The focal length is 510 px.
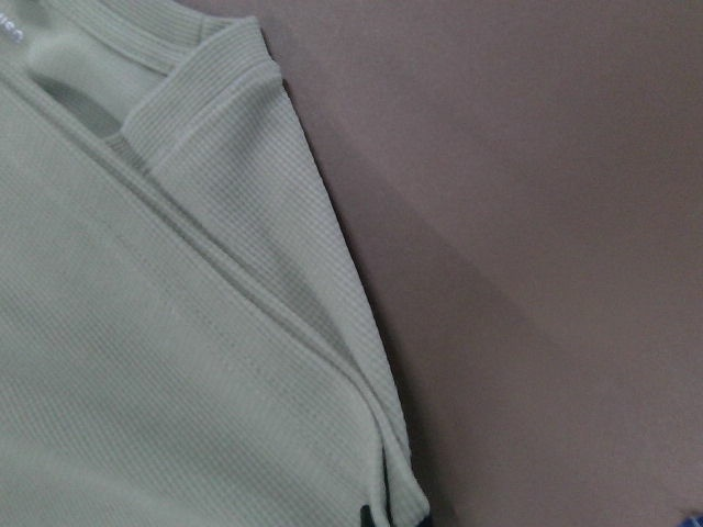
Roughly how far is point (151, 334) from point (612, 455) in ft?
0.544

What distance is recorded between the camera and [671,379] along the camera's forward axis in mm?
167

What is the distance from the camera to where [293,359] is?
6.85 inches

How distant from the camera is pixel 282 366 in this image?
0.572ft

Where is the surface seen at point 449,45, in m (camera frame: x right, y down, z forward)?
(0.033, -0.074, 0.173)

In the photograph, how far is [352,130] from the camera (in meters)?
0.178

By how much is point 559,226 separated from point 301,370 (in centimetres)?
10.0

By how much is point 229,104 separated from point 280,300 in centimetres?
7.1

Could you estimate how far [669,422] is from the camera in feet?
0.551

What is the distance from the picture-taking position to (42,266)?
0.192 meters

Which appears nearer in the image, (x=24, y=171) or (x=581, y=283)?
(x=581, y=283)

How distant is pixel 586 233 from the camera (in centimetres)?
16.9

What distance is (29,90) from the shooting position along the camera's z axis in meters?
0.187

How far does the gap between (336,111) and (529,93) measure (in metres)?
0.066

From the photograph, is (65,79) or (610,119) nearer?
(610,119)

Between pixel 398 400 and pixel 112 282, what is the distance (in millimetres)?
112

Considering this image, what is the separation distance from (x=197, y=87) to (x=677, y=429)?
0.200 metres

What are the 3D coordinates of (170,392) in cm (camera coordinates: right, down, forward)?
(-6.5, 4.7, 18.1)

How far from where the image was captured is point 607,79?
0.168 meters

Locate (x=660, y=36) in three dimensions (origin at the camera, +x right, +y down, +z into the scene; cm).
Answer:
(10.1, -7.4, 16.6)
